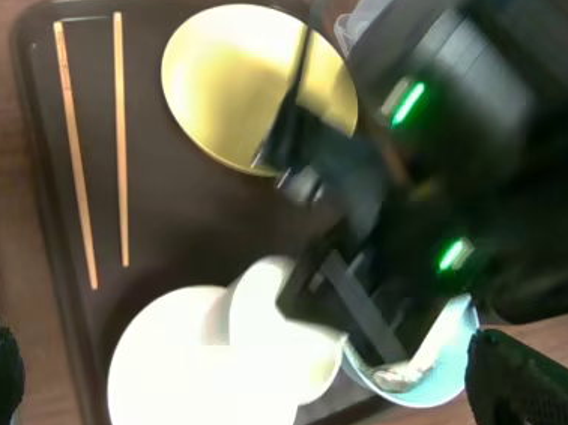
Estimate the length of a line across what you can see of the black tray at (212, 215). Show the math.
Physical size ≈ 19.7 cm
Opposite edges: (43, 230), (288, 204)
Apparent size = √((288 − 43)² + (230 − 204)²) = 246 px
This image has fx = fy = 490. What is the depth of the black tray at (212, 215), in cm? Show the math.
Distance from the camera = focal length × physical size ÷ apparent size = 490 × 19.7 ÷ 246 = 39.2 cm
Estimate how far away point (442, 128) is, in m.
0.15
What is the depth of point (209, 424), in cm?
29.3
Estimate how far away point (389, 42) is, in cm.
16.8
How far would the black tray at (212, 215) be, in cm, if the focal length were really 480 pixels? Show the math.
Distance from the camera = focal length × physical size ÷ apparent size = 480 × 19.7 ÷ 246 = 38.4 cm
